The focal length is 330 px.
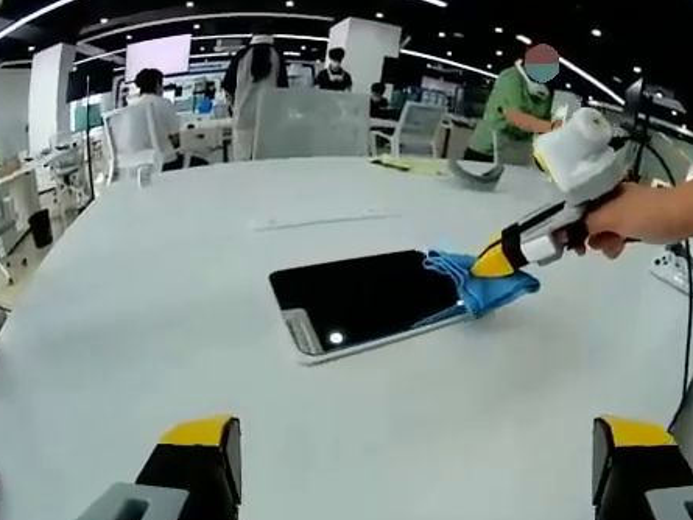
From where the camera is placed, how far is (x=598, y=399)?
9.63 inches

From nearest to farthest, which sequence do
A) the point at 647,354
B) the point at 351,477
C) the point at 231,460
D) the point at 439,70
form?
the point at 231,460, the point at 351,477, the point at 647,354, the point at 439,70

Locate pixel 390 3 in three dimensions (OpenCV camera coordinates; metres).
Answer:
(0.510, -4.523, 4.507)

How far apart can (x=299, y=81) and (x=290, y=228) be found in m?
5.519

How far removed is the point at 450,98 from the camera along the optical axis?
18.297ft

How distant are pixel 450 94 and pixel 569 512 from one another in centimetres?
660.6

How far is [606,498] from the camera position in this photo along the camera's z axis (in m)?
0.048

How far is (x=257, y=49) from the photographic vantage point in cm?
206.7

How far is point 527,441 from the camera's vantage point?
0.710 feet

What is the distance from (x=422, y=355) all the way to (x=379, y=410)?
8.5 centimetres

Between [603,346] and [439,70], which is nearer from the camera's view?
[603,346]

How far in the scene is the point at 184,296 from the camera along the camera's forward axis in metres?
0.385

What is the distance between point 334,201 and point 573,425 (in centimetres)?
62.0

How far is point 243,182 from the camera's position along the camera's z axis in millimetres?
845

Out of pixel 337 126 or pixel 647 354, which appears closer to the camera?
pixel 647 354

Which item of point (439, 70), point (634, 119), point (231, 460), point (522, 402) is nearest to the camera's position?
point (231, 460)

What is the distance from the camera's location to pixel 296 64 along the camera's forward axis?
18.288 feet

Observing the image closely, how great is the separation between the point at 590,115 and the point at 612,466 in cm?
28.0

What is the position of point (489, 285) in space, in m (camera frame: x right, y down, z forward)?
(0.154, 0.027, 0.333)

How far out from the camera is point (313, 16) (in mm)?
5184

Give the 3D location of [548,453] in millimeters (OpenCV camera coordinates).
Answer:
(161, 162, 201)

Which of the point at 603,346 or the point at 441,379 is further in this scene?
the point at 603,346

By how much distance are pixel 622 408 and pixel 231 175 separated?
40.72 inches
